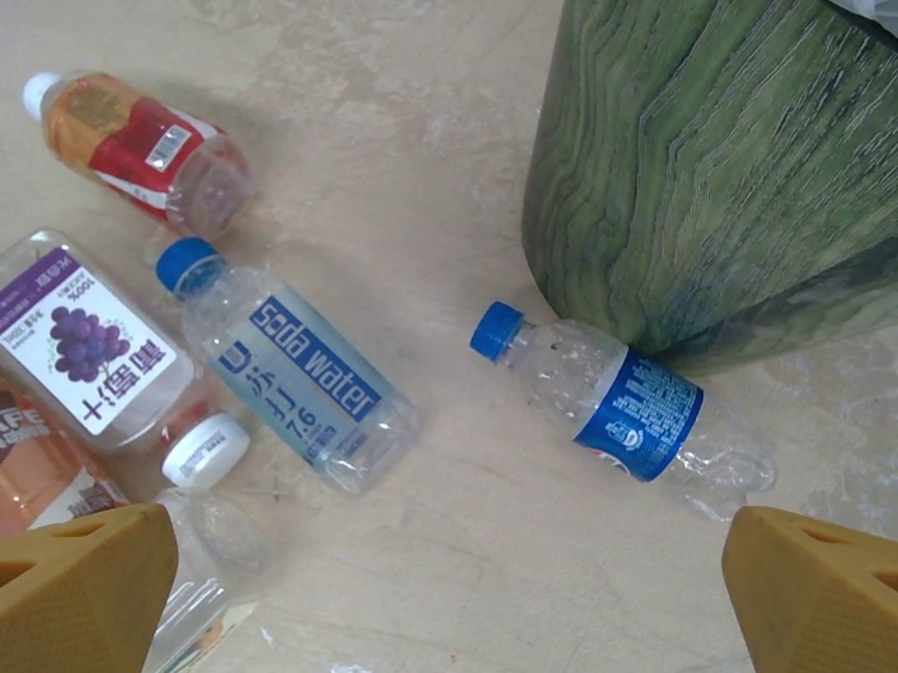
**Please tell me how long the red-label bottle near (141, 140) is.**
5.5 in

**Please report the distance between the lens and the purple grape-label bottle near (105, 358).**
10.6 in

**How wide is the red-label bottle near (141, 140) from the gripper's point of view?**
2.1 in

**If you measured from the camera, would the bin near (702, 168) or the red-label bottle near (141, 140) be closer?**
the bin

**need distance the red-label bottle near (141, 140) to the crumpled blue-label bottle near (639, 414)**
11.2 in

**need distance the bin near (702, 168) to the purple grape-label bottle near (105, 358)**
10.7 in

